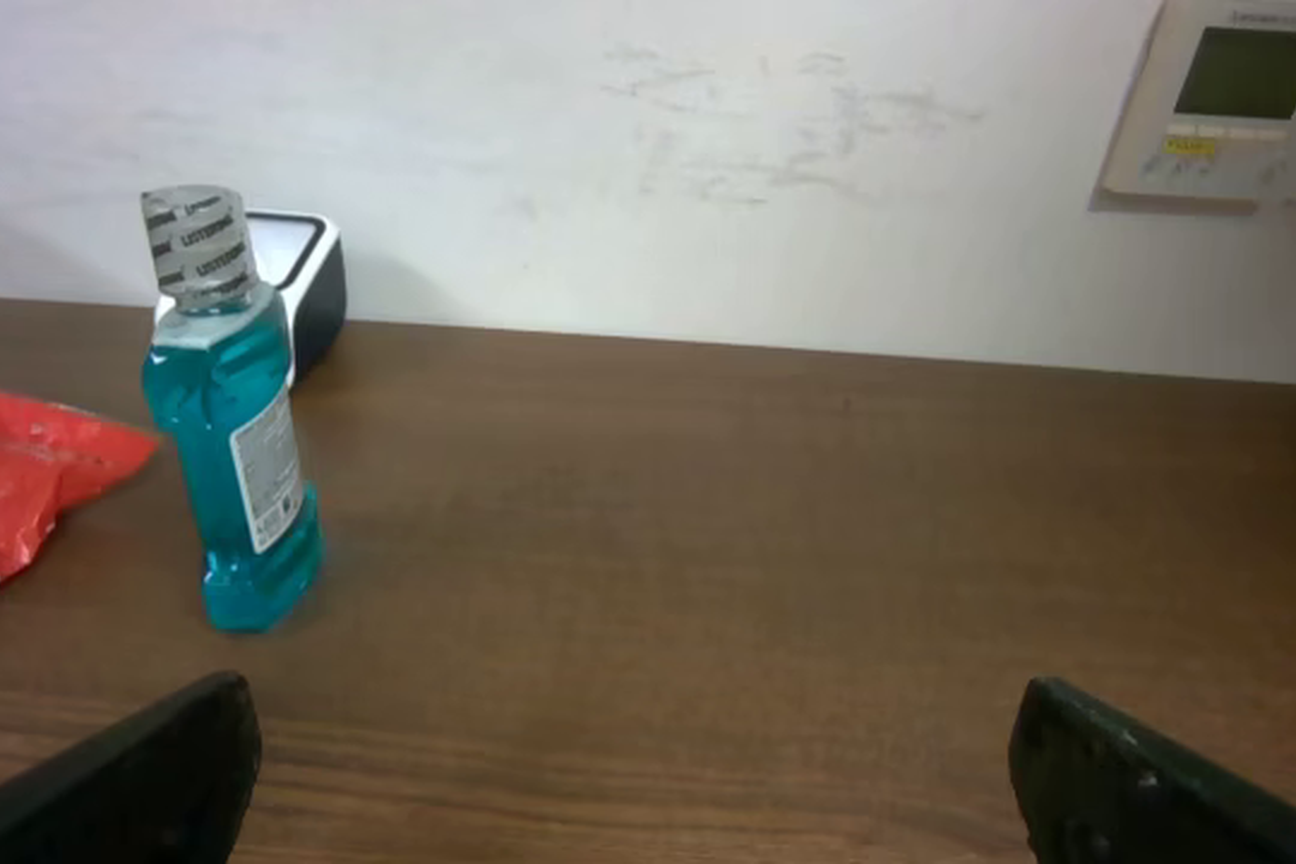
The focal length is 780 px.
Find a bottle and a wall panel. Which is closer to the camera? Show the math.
Bottle: at (231, 433), depth ≈ 28.4 cm
Wall panel: at (1261, 97), depth ≈ 53.3 cm
Compare the depths: 28.4 < 53.3
Answer: bottle
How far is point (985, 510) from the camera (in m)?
0.447
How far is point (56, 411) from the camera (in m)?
0.395
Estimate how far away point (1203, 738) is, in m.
0.311
